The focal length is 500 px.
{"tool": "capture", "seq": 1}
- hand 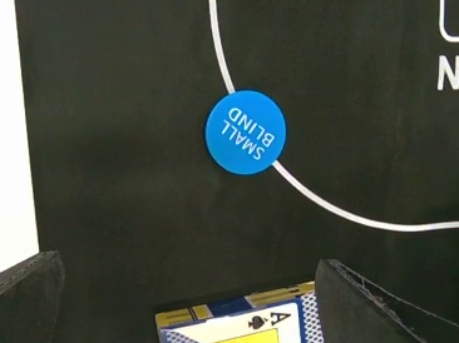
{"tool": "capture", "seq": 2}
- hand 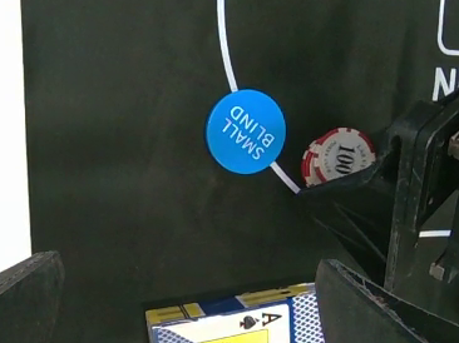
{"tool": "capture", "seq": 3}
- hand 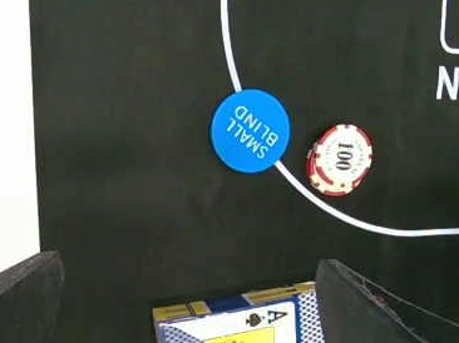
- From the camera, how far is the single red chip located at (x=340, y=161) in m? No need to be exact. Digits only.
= 0.31
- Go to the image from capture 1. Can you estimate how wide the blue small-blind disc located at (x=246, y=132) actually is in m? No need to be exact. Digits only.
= 0.05
